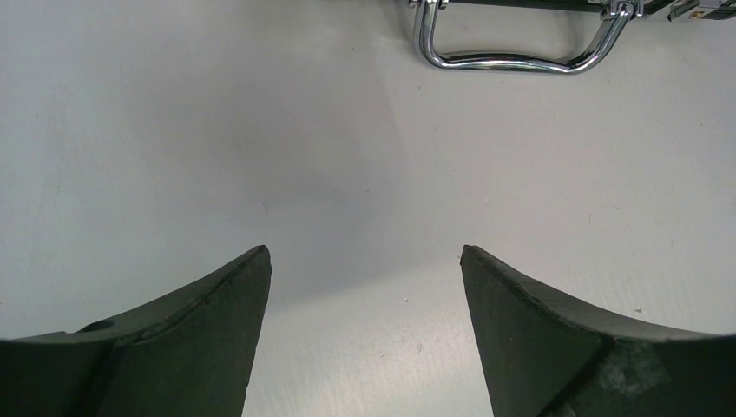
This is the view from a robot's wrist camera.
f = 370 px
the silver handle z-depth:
216 mm
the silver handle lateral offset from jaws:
right 124 mm
